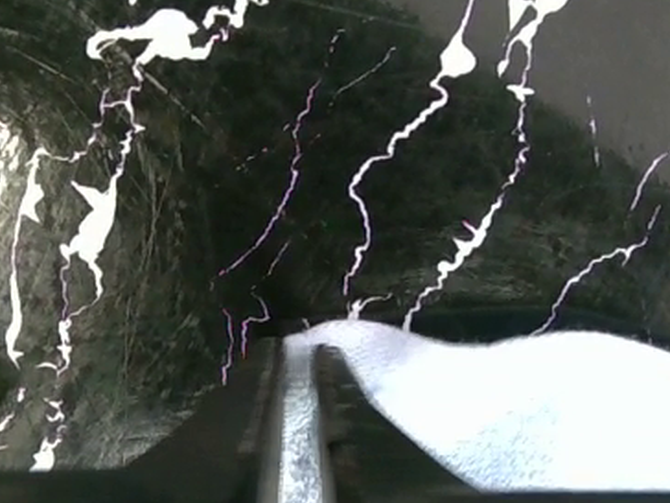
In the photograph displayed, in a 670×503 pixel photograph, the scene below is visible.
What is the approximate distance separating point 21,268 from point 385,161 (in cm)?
7.6

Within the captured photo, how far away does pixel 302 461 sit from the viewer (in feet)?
0.494

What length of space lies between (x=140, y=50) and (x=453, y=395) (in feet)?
0.310

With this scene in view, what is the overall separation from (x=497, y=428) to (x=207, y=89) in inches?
3.66

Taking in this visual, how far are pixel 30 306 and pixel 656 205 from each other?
0.135 meters

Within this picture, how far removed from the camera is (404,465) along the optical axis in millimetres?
83

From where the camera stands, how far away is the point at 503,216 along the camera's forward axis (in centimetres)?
15.4

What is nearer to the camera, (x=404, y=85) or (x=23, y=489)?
(x=23, y=489)

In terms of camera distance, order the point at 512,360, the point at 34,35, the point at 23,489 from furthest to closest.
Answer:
the point at 512,360 → the point at 34,35 → the point at 23,489

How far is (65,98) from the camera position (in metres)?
0.134

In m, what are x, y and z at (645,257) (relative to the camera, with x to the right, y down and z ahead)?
(0.069, 0.001, 0.162)

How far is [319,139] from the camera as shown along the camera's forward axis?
0.472ft

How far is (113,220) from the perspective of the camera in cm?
14.0

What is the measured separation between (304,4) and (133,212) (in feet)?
0.171

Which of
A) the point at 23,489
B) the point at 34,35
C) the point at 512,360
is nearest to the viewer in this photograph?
the point at 23,489

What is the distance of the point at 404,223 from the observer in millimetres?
151

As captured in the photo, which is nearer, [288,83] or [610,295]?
[288,83]

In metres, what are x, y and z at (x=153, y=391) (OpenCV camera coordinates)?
(-0.038, 0.030, 0.149)

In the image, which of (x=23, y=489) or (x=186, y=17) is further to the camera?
(x=186, y=17)

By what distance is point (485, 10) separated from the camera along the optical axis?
0.472 ft

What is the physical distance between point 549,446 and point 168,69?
11.2 cm

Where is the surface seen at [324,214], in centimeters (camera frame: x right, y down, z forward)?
(-0.2, -0.7, 14.7)

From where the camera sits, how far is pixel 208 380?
5.95 inches
